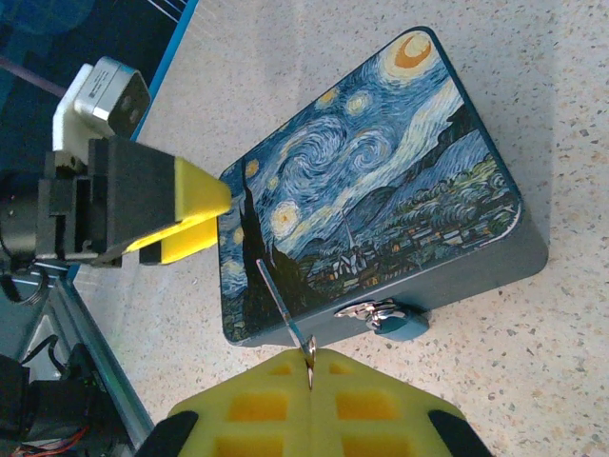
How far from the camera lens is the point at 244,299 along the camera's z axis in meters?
0.22

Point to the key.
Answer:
(284, 307)

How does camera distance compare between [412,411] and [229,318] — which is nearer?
[412,411]

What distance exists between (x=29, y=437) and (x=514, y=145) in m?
0.51

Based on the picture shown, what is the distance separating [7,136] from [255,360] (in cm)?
57.2

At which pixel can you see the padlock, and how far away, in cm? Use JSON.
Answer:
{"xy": [395, 321], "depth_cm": 20.4}

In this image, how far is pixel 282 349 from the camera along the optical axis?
0.948 ft

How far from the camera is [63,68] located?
601 mm

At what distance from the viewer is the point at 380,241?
0.17m

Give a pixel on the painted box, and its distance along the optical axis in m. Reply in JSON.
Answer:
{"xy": [371, 181], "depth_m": 0.185}

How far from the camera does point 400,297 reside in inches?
7.24

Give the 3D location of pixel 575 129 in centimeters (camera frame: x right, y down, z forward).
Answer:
(14.7, -5.6, 20.1)

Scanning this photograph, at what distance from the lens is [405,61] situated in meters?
0.19

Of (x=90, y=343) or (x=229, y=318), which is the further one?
(x=90, y=343)

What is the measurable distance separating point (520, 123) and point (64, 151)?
0.859 feet

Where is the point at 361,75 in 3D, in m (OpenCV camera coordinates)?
(0.031, -0.089, 0.210)

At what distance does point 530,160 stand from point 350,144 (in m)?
0.10

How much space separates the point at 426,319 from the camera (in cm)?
22.0

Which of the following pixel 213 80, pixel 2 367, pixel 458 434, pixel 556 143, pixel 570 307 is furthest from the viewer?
pixel 213 80

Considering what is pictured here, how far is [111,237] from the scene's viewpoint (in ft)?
0.60
